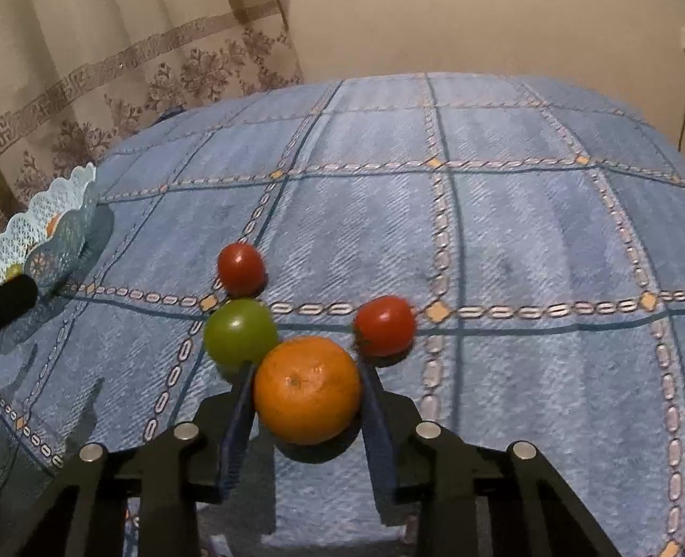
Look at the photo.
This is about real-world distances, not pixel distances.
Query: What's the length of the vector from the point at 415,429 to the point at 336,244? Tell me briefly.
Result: Roughly 13.3 cm in a straight line.
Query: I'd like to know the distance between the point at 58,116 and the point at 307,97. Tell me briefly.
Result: roughly 43.3 cm
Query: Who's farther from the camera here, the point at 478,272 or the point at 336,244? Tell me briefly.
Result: The point at 336,244.
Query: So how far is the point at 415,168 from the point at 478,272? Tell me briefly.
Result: Straight line: 10.4 cm.
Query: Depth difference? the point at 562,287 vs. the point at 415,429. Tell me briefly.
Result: 6.6 cm behind.
